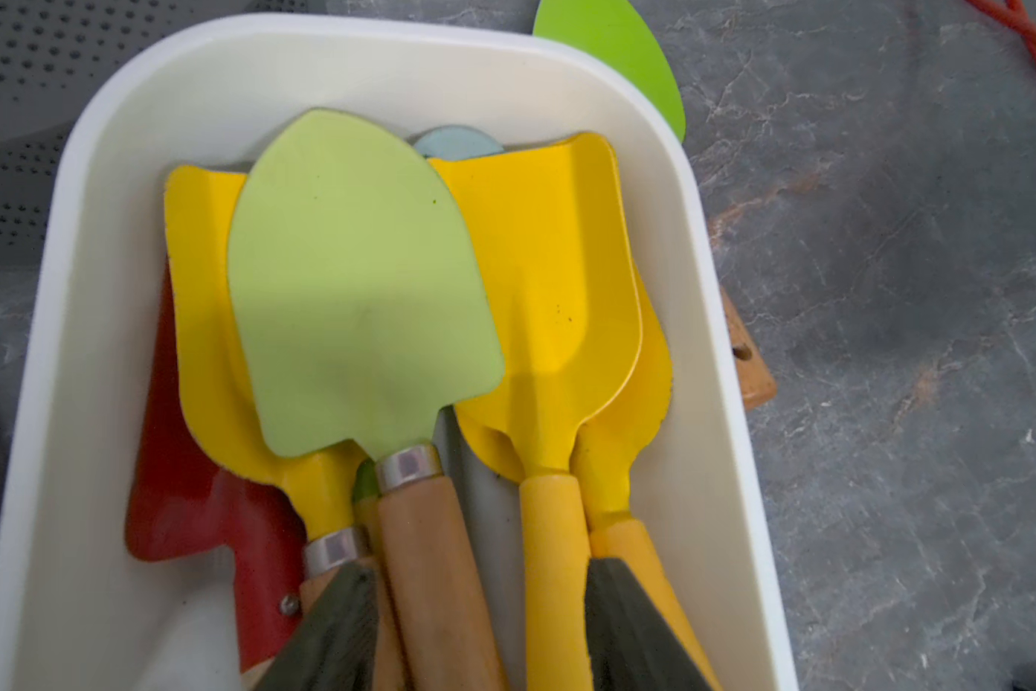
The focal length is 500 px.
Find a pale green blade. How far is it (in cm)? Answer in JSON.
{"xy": [355, 278], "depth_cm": 14.6}
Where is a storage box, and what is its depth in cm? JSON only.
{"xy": [207, 95], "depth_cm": 13.0}
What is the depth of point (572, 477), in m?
0.141
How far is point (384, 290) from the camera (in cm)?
14.8
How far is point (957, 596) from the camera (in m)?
0.200
